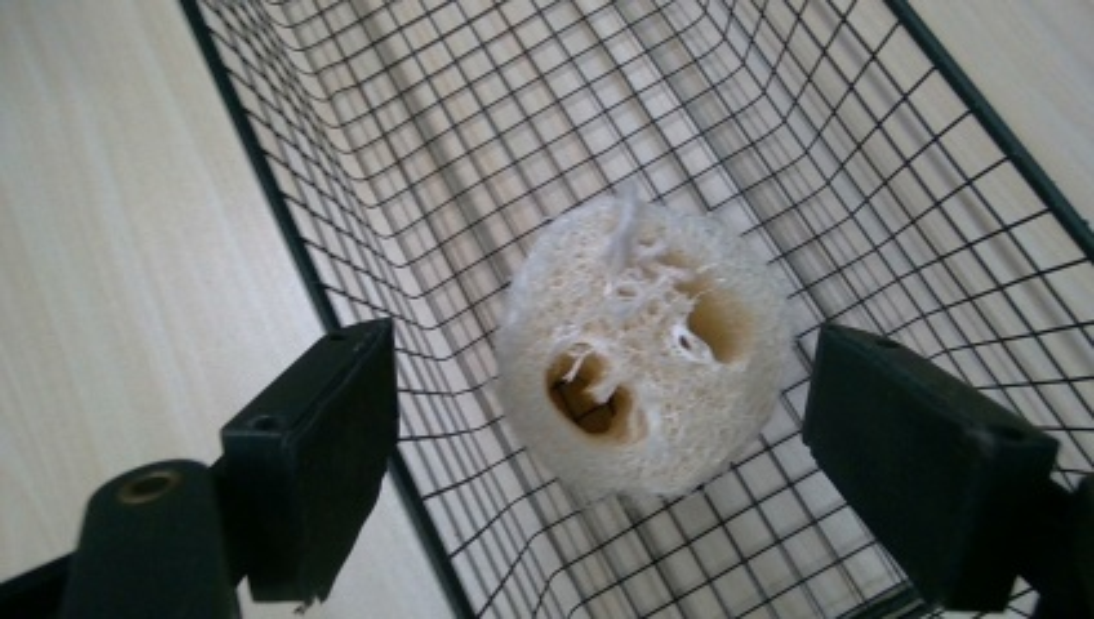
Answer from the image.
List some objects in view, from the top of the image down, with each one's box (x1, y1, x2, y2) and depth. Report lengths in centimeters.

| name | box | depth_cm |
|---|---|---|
| black wire basket | [183, 0, 1094, 616] | 21.5 |
| beige loofah sponge | [495, 199, 787, 500] | 11.3 |

